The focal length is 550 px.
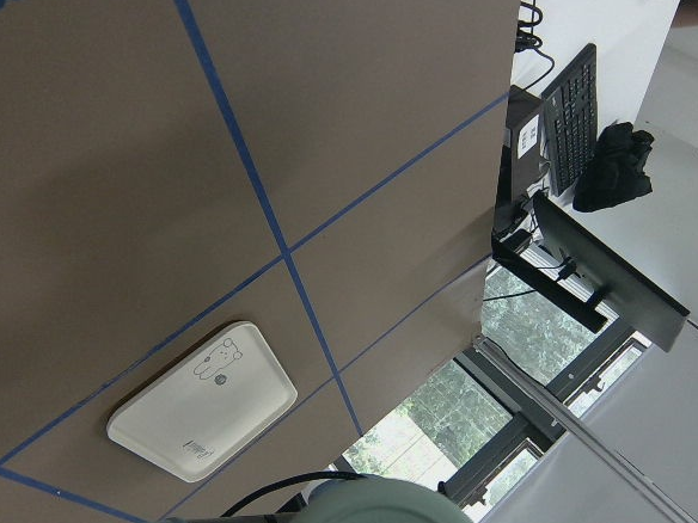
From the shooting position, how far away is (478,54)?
0.693m

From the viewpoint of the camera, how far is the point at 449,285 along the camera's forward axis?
1.108 m

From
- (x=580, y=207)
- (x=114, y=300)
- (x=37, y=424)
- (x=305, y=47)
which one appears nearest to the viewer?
(x=305, y=47)

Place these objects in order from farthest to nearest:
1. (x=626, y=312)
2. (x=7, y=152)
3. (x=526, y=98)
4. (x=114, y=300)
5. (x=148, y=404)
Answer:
(x=626, y=312)
(x=526, y=98)
(x=148, y=404)
(x=114, y=300)
(x=7, y=152)

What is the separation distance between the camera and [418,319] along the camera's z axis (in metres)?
1.118

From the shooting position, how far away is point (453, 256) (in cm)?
102.8

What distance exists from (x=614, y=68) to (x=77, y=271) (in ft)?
3.860

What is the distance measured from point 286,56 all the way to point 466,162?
41.3cm

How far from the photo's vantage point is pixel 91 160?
44.3 centimetres

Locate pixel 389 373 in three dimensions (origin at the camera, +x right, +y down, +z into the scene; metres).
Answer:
(0.086, 0.242, 1.198)

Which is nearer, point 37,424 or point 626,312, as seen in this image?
point 37,424

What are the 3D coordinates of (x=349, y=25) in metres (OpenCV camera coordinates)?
(0.001, -0.225, 0.531)

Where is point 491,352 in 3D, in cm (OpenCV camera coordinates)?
(35.8, 22.9, 139.5)

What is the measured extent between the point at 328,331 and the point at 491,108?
41.8cm

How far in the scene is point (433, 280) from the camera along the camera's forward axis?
3.405 ft

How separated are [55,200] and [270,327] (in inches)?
15.04

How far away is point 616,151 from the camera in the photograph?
1421mm

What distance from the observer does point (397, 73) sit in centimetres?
61.8

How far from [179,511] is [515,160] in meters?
0.870

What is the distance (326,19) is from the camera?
0.508 meters

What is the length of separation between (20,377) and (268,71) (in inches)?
14.98

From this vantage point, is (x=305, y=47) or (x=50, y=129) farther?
(x=305, y=47)

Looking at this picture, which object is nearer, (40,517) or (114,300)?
(114,300)
